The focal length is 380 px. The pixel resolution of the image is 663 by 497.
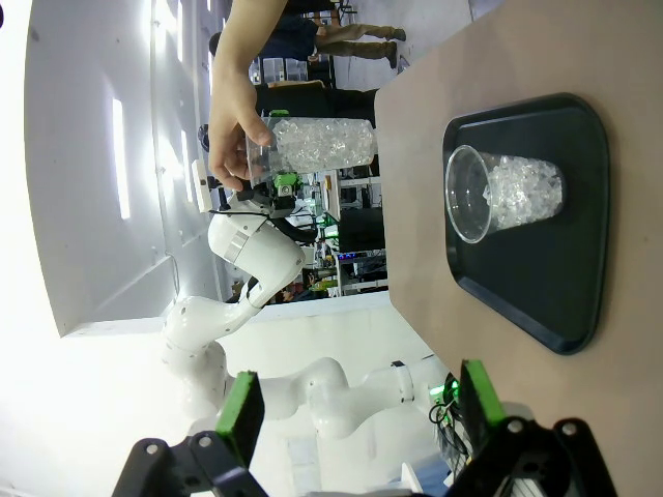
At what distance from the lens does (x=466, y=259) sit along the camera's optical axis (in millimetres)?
566

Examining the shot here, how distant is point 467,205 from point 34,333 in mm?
2344

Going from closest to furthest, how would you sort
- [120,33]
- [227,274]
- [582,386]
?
[582,386] → [120,33] → [227,274]

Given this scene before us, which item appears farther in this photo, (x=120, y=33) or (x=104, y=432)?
(x=120, y=33)

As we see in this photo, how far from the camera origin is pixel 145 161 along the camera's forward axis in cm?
353.9

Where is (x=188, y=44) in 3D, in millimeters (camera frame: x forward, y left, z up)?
(4860, 2246, 3413)

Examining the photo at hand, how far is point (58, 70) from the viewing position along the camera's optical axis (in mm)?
1899

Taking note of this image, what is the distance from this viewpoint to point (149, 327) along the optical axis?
190.8 centimetres

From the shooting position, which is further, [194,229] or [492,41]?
[194,229]

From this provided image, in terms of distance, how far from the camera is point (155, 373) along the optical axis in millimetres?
1810

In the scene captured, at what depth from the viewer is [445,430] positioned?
3.038 ft

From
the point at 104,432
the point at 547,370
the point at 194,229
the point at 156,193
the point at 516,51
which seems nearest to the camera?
the point at 516,51

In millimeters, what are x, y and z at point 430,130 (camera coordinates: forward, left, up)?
(623, -178, 233)

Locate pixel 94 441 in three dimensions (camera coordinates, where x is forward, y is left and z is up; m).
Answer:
(1.781, 1.459, -1.117)

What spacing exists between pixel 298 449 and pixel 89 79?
3.202 m

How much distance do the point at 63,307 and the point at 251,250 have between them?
210.0 centimetres

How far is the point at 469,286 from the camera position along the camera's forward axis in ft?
1.794

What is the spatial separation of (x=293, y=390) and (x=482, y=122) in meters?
0.714

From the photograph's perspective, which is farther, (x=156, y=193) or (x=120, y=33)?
(x=156, y=193)

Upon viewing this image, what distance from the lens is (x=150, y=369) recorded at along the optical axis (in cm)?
180.3

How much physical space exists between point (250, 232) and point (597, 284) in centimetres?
49.4

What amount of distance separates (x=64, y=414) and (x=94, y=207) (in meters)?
1.586

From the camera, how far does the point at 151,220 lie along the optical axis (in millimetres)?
3639
